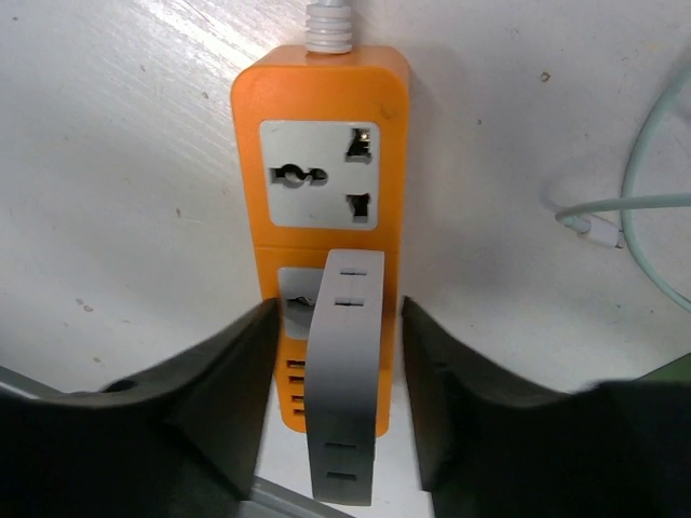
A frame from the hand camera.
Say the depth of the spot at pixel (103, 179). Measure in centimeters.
approx. 17 centimeters
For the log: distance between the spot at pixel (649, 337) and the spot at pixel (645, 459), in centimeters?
approx. 19 centimeters
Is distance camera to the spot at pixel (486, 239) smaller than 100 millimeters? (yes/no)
no
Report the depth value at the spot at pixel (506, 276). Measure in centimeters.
approx. 17 centimeters
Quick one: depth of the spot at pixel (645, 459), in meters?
approx. 0.03 meters
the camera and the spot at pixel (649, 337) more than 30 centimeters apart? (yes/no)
no
